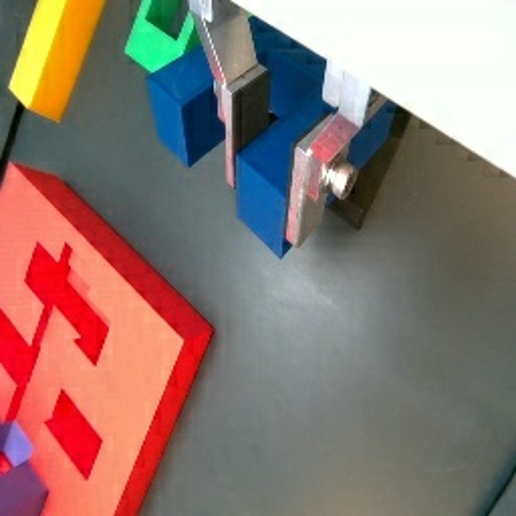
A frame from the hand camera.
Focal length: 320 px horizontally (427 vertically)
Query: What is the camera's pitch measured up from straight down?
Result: 19 deg.
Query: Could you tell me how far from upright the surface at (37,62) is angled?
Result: 85 deg.
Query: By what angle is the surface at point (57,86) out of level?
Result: 90 deg.
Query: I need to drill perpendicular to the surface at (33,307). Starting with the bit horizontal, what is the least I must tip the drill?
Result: 88 deg.
